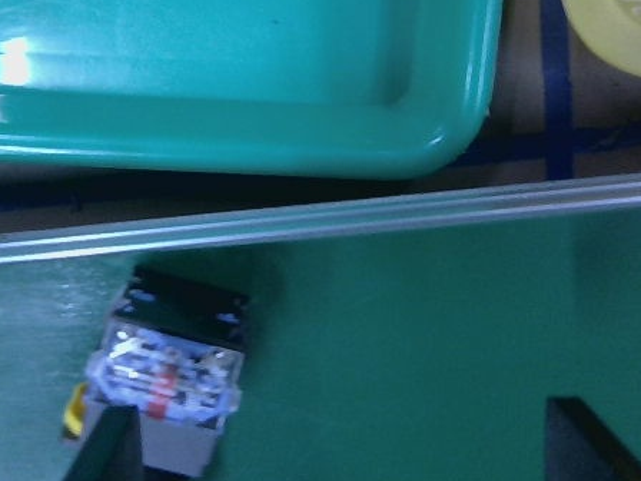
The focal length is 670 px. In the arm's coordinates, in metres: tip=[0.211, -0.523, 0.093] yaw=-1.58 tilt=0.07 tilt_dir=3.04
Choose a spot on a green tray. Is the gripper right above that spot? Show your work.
Green tray: pixel (169, 0)
Where the gripper would land: (331, 361)
Error right in the image ≈ -0.051 m
Error up in the image ≈ 0.105 m
Image right, in the arm's axes = (cos(yaw), sin(yaw)) = (cos(-1.58), sin(-1.58)) = (-0.009, -1.000)
Image up, in the arm's axes = (-sin(yaw), cos(yaw)) = (1.000, -0.009)
Move = error right × image right + error up × image up = -0.051 × (-0.009, -1.000) + 0.105 × (1.000, -0.009) = (0.105, 0.050) m
Target = tip + move = (0.211, -0.523) + (0.105, 0.050) = (0.316, -0.473) m
Length of the move = √(0.105² + 0.050²) = 0.116 m
Lined up (within 0.02 m)? 0.116 ≥ 0.02, so no
